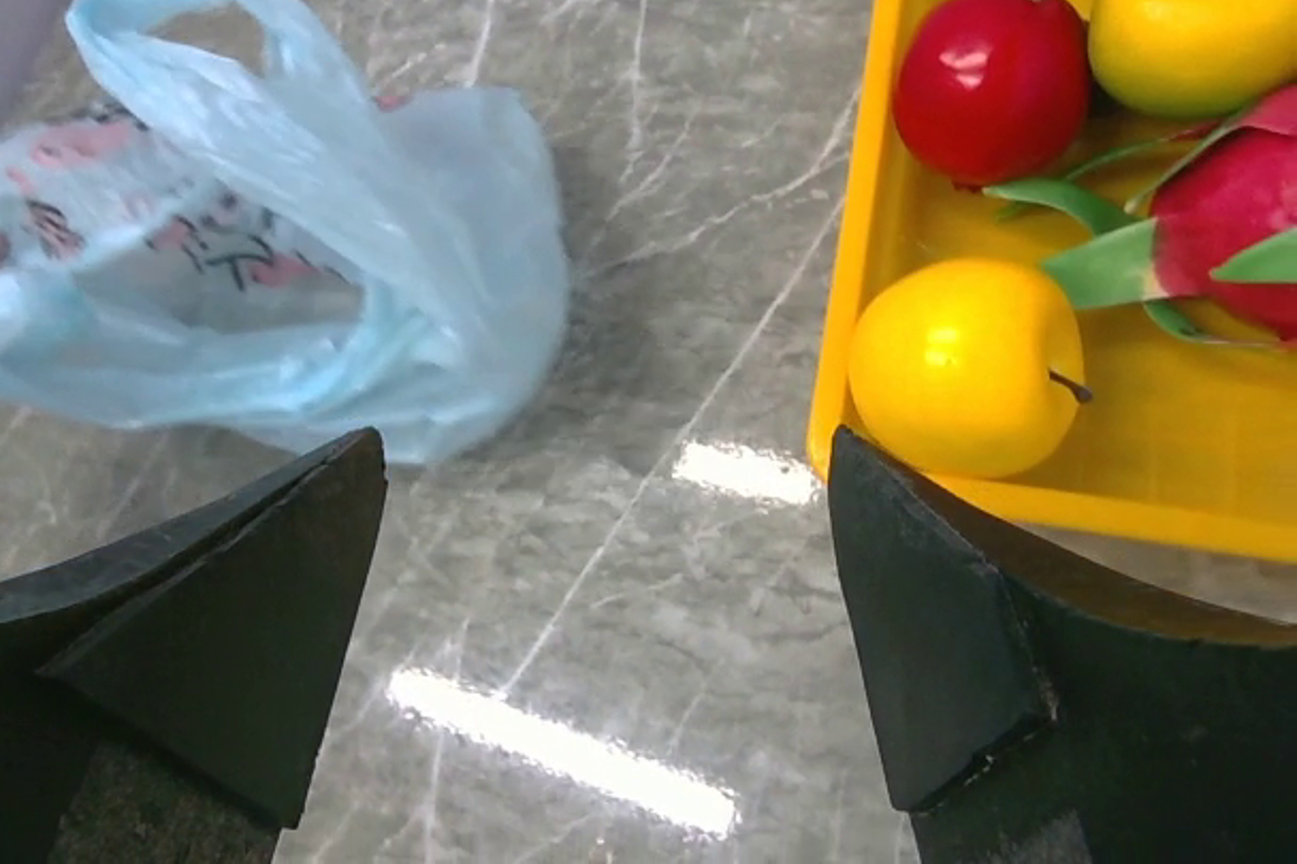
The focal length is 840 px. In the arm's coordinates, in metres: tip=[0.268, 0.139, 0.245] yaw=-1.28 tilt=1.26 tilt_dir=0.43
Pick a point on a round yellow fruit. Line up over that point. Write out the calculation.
Round yellow fruit: at (1195, 9)
Where the gripper would land: (833, 573)
Gap right in the picture ≈ 0.148 m
Gap up in the picture ≈ 0.166 m
Picture right, in the arm's axes = (cos(yaw), sin(yaw)) = (cos(-1.28), sin(-1.28)) = (0.287, -0.958)
Picture up, in the arm's axes = (-sin(yaw), cos(yaw)) = (0.958, 0.287)
Move = gap right × picture right + gap up × picture up = 0.148 × (0.287, -0.958) + 0.166 × (0.958, 0.287) = (0.202, -0.094) m
New position = tip + move = (0.268, 0.139) + (0.202, -0.094) = (0.470, 0.045) m
Distance to move = √(0.202² + (-0.094)²) = 0.223 m
Already lined up (within 0.02 m)? 0.223 ≥ 0.02, so no
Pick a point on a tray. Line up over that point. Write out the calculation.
Tray: at (1180, 457)
Where the gripper would land: (833, 573)
Gap right in the picture ≈ 0.135 m
Gap up in the picture ≈ 0.039 m
Picture right, in the arm's axes = (cos(yaw), sin(yaw)) = (cos(-1.28), sin(-1.28)) = (0.287, -0.958)
Picture up, in the arm's axes = (-sin(yaw), cos(yaw)) = (0.958, 0.287)
Move = gap right × picture right + gap up × picture up = 0.135 × (0.287, -0.958) + 0.039 × (0.958, 0.287) = (0.076, -0.118) m
New position = tip + move = (0.268, 0.139) + (0.076, -0.118) = (0.344, 0.021) m
Distance to move = √(0.076² + (-0.118)²) = 0.140 m
Already lined up (within 0.02 m)? 0.140 ≥ 0.02, so no
